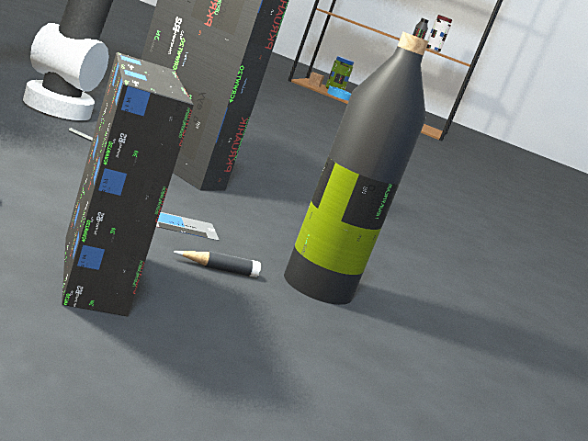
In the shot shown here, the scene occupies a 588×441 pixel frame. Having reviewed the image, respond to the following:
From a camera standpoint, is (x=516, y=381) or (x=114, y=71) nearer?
(x=114, y=71)

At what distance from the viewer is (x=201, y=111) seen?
3.504 feet

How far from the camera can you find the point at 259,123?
173.3cm

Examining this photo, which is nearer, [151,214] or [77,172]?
[151,214]

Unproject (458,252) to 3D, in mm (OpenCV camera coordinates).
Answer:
(285, 55, 1257)

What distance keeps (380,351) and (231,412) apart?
24.5 cm

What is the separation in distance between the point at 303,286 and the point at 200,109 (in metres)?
0.364

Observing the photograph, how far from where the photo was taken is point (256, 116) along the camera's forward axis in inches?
71.34

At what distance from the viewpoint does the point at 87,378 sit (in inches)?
21.37

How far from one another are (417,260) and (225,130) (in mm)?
355

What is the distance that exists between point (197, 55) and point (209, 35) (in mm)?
37

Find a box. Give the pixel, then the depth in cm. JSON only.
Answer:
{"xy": [124, 185], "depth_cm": 60.3}

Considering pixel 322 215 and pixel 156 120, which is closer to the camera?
pixel 156 120

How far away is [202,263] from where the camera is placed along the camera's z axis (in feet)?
2.650

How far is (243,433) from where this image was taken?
54.6cm

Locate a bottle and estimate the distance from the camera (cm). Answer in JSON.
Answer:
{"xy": [360, 177], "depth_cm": 79.4}

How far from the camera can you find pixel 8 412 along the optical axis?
0.478 meters

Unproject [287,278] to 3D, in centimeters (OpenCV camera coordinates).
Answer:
(-0.8, 6.9, 85.8)

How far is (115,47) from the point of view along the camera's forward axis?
2058mm

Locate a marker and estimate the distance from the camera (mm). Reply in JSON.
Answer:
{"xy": [223, 262], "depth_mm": 811}

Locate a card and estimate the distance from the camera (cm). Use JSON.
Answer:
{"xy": [186, 226], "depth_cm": 91.2}
